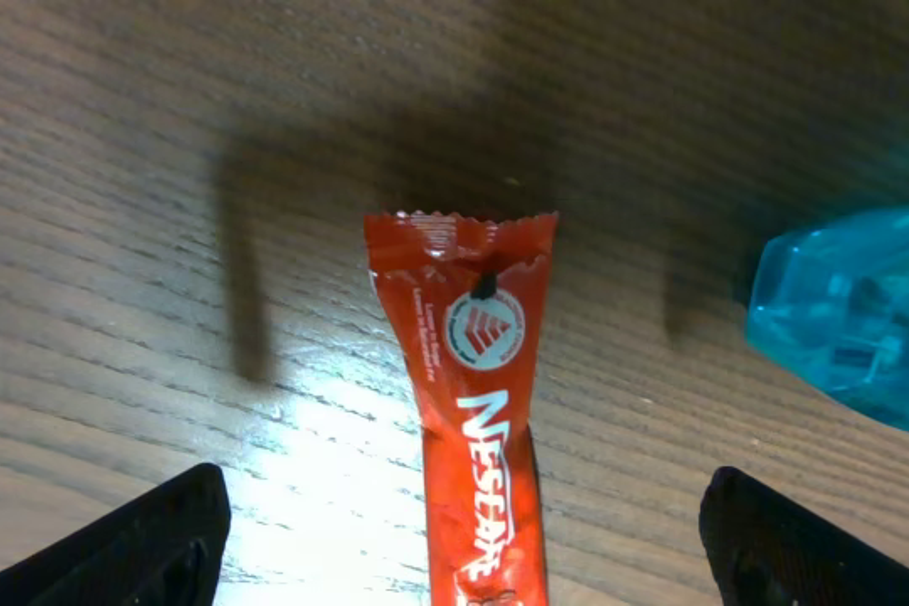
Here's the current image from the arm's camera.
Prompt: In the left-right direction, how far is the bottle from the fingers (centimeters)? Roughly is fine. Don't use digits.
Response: seven centimetres to the right

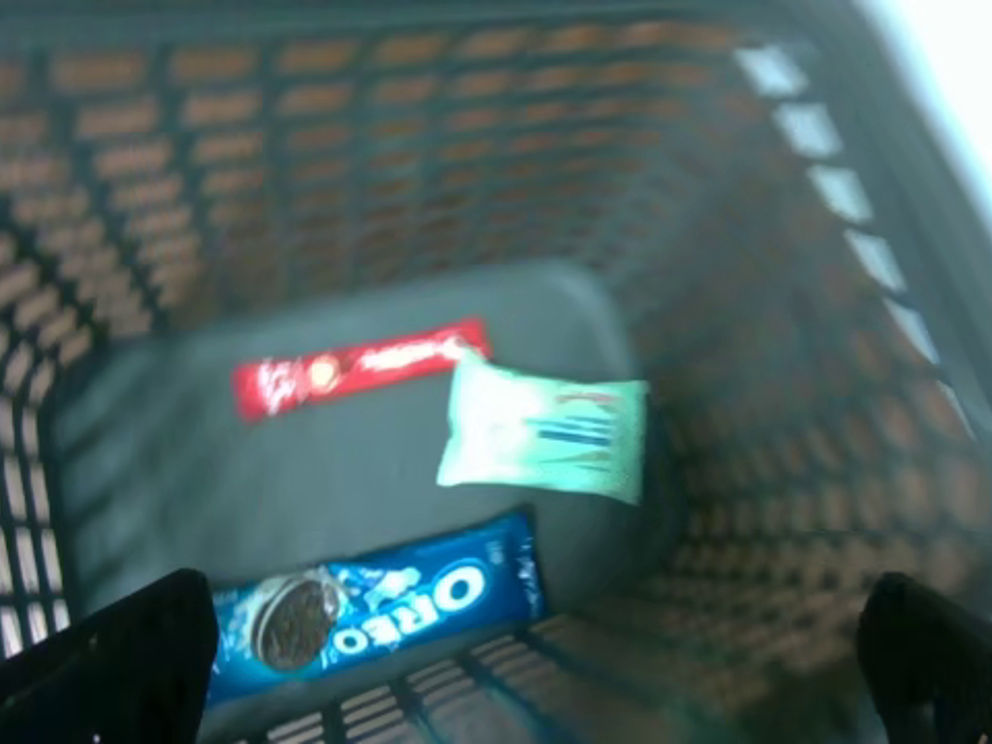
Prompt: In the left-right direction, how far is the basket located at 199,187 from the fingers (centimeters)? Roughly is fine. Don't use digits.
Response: fourteen centimetres to the left

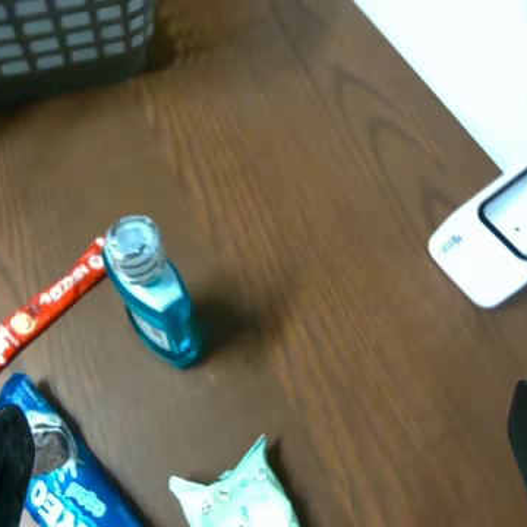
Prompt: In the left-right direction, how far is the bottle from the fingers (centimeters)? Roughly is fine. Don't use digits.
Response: seven centimetres to the left

